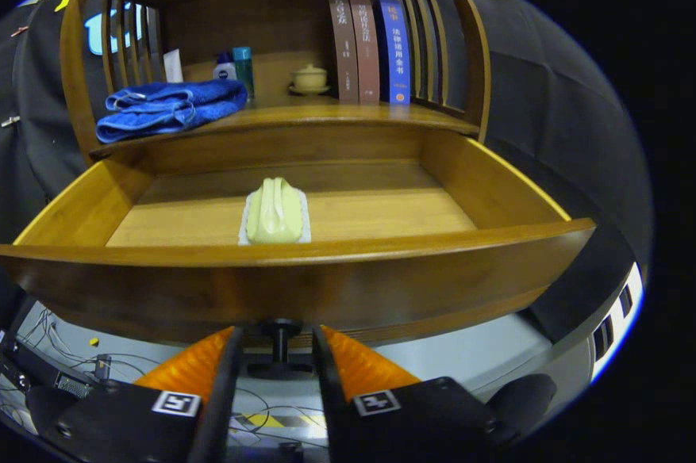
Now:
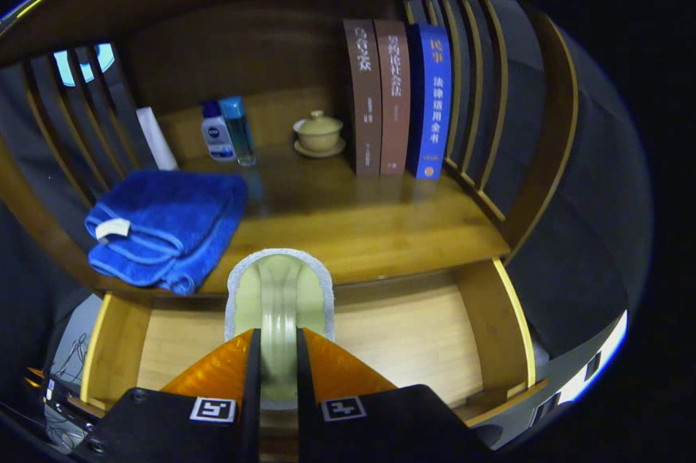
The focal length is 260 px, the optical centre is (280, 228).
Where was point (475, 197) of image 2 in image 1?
[440, 108]
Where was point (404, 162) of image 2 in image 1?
[378, 91]
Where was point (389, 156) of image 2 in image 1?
[365, 84]
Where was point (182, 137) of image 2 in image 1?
hidden
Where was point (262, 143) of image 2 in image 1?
[262, 92]
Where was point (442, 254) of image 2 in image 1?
[413, 120]
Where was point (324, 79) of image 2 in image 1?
[315, 46]
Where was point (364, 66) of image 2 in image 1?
[342, 21]
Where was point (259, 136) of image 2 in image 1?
[260, 87]
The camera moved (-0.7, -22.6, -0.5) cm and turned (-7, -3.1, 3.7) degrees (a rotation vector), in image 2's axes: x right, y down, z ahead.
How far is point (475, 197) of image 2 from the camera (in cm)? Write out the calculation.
Same point in image 1: (440, 108)
Lens distortion: too large to triangulate
Depth by eye ≈ 28.1 cm
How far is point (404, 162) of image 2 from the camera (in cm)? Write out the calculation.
Same point in image 1: (378, 91)
Lens distortion: too large to triangulate
Depth by eye ≈ 33.8 cm
